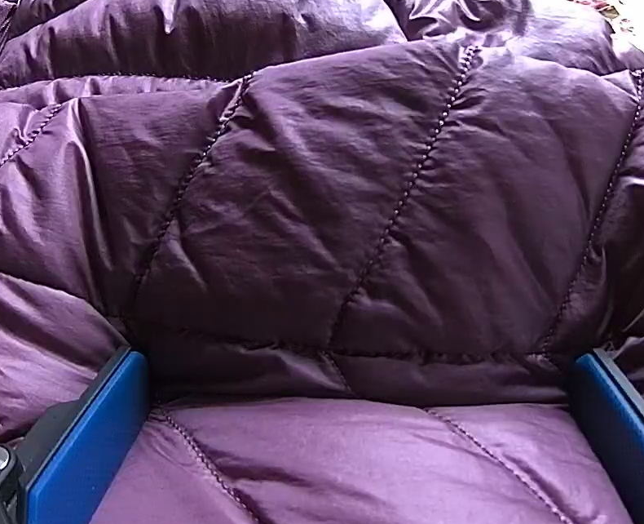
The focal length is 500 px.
Input: Farther one, the spot at pixel x=19, y=344 or the spot at pixel x=399, y=9?
Output: spot at pixel x=399, y=9
Input: Estimate the distance between the camera and the purple quilted puffer jacket seen at x=326, y=194. (Unit: millimeters) A rough figure will do.
Output: 90
Input: Need depth of the spot at pixel x=200, y=151 from the camera. (Unit: millimeters) A rough figure will do.
Output: 97
Input: Is the spot at pixel x=19, y=197 in excess of 200 millimetres from the lens? Reply YES or NO.
Output: NO
